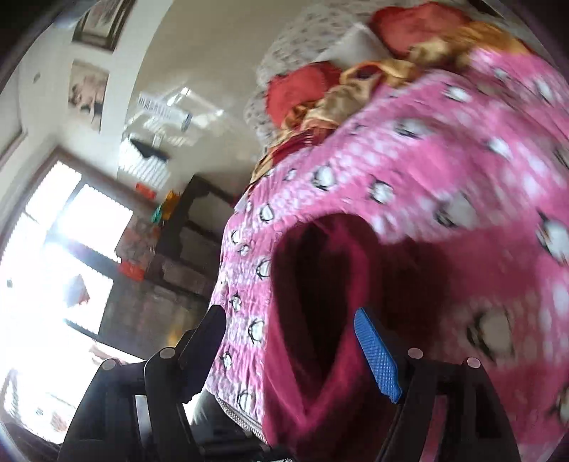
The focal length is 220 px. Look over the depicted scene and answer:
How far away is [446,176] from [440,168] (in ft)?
0.043

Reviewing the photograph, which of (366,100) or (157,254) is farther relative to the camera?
(157,254)

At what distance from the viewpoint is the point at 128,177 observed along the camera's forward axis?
1.915m

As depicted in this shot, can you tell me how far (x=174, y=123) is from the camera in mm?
1329

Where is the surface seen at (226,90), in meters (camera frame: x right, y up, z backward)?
(-0.375, 1.034, -1.082)

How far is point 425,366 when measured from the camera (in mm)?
59

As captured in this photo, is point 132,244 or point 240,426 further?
point 132,244

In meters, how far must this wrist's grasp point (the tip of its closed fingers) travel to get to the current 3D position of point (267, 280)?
0.315

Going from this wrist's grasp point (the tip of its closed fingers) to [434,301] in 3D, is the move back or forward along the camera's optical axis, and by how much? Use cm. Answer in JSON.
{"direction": "forward", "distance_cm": 4.5}

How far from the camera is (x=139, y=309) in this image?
1.923m

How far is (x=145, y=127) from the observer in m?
1.349

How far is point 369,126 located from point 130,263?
7.300 ft

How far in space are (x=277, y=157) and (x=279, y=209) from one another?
0.160 metres

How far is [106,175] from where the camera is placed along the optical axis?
1.863 metres

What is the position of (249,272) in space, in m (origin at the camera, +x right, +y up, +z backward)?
(-0.084, -0.046, -0.505)

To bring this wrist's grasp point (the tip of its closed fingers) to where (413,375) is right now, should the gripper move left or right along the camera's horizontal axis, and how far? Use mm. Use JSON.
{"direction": "right", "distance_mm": 43}

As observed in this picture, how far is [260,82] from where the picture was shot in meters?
0.837

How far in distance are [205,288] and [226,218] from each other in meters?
0.836

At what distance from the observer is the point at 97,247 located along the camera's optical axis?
1741 millimetres

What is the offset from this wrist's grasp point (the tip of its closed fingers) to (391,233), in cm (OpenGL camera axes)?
(12.9, 6.0, -11.9)

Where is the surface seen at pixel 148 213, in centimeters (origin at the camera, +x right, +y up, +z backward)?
(-160.0, 46.4, -219.0)

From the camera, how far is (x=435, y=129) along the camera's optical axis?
20.3 cm

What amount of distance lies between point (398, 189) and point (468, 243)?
4.78 inches

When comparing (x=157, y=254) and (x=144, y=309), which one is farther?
(x=144, y=309)

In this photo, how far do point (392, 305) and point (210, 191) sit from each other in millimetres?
1958

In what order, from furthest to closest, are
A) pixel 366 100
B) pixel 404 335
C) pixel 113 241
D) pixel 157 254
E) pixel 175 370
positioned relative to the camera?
1. pixel 113 241
2. pixel 157 254
3. pixel 366 100
4. pixel 404 335
5. pixel 175 370

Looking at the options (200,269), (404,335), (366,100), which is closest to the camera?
(404,335)
